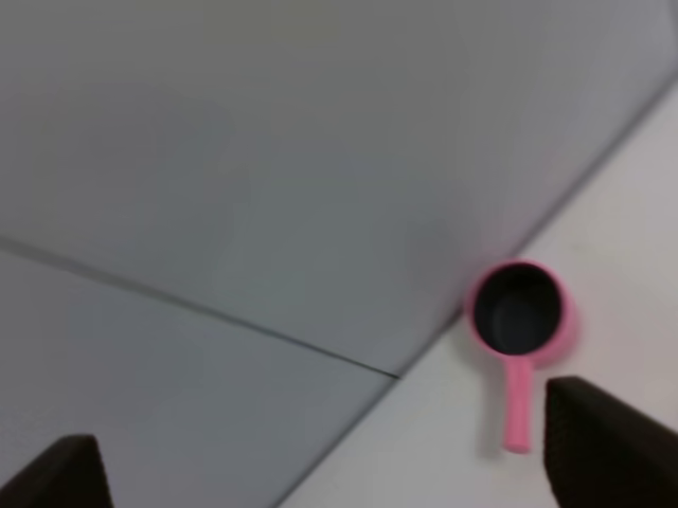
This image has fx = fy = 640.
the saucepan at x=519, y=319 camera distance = 57.0 centimetres
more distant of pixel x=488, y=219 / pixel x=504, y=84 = pixel x=488, y=219
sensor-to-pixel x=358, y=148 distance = 43.7 centimetres
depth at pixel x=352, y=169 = 44.5 centimetres
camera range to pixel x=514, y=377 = 51.7 centimetres
